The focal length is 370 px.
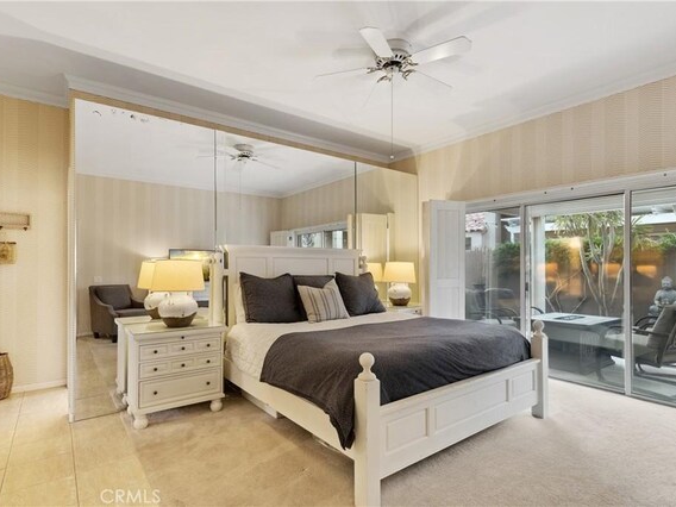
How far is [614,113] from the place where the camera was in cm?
359

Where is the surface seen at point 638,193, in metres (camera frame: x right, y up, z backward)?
(2.82, 0.56, -3.56)

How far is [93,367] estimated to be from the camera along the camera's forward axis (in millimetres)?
3094

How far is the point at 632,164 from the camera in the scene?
137 inches

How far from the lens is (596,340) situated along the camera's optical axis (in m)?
4.05

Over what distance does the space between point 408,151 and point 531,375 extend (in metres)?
3.55

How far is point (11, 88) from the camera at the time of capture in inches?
133

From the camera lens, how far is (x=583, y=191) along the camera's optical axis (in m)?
3.83

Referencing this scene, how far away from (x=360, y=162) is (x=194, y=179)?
7.40 feet

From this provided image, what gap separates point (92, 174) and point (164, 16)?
1.45 metres

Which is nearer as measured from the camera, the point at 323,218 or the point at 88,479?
the point at 88,479

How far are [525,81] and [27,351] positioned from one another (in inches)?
210

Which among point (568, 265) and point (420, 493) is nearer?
point (420, 493)

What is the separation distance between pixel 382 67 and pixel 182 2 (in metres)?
1.52

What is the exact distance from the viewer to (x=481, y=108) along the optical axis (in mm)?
4108

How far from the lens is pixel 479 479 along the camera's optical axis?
2.20 meters

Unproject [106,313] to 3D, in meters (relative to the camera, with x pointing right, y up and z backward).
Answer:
(-2.04, -0.53, -3.26)

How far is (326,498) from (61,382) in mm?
3157

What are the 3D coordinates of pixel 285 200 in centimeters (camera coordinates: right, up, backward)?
(-61, 61, -432)

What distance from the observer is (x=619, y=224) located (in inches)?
150

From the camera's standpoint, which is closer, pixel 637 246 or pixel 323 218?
pixel 637 246

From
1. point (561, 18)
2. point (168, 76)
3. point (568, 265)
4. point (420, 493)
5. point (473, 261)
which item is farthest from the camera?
point (473, 261)

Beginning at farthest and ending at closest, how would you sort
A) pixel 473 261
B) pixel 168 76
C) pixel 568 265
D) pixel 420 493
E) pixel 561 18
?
1. pixel 473 261
2. pixel 568 265
3. pixel 168 76
4. pixel 561 18
5. pixel 420 493
